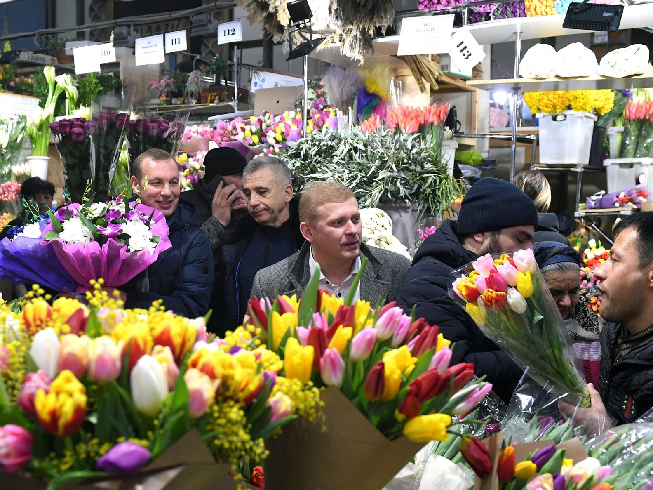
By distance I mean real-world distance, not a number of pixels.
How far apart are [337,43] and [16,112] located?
11.5 feet

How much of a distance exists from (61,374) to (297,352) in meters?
0.30

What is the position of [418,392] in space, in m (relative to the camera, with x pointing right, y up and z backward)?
(0.12, -0.19, -0.93)

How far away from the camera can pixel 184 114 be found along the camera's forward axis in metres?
4.09

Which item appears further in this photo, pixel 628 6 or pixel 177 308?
pixel 628 6

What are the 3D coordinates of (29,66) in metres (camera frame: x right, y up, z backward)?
(-3.43, 2.06, -8.38)

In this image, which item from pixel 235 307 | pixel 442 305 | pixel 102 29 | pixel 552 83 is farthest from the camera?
pixel 102 29

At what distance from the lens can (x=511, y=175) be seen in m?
4.48

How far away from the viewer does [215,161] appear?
3.61 m

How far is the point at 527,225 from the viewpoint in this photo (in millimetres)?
2409

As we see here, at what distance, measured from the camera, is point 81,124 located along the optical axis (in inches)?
133

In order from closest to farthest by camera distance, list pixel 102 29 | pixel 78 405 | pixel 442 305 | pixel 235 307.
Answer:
pixel 78 405, pixel 442 305, pixel 235 307, pixel 102 29

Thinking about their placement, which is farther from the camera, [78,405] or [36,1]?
[36,1]

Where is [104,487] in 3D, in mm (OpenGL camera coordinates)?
(-227, -249, -741)

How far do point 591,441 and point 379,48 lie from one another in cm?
341

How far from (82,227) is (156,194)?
0.85 m

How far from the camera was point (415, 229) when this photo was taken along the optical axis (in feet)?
12.2

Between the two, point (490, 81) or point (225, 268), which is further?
point (490, 81)

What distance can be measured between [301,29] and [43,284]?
7.38 ft

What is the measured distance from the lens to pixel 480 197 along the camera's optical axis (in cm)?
241

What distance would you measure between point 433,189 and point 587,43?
6987mm

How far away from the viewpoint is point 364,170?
3738 mm

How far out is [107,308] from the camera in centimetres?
96
